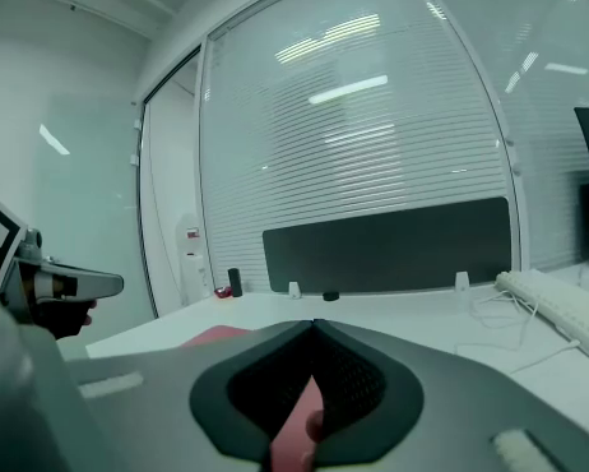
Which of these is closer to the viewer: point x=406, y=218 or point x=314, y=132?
point x=406, y=218
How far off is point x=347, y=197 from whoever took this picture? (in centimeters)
approx. 58.7 centimeters
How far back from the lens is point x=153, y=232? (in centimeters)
approx. 174.0 centimeters
